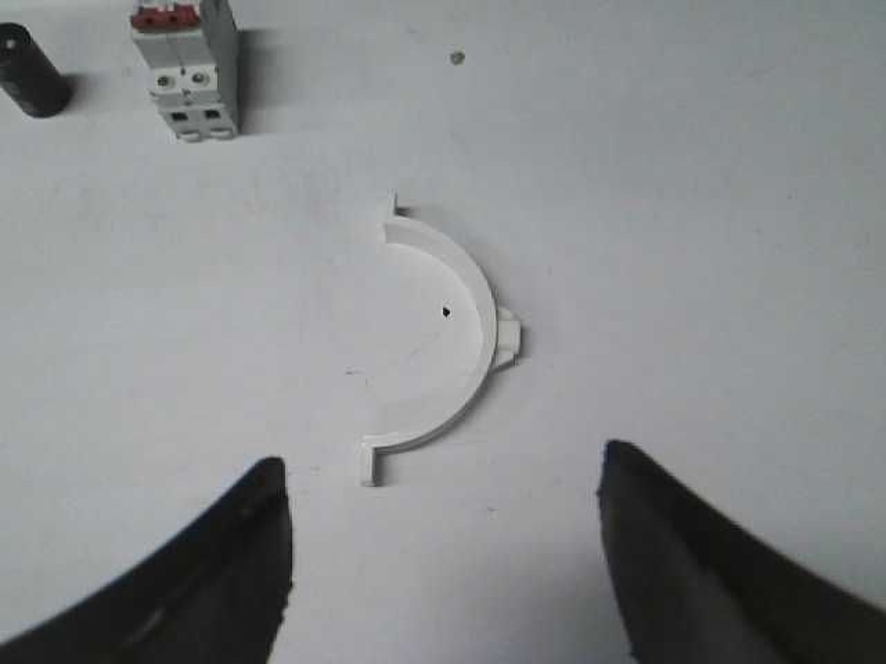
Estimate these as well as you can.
### How much should the hand move in the plane perpendicular to the gripper's axis to point right at the short black cylinder?
(a) 0.227 metres right and 0.059 metres up
(b) 0.227 metres right and 0.059 metres down
(c) 0.227 metres left and 0.059 metres up
(d) 0.227 metres left and 0.059 metres down
(c)

### How much distance separates the camera from the short black cylinder?
(a) 0.375 metres
(b) 0.766 metres
(a)

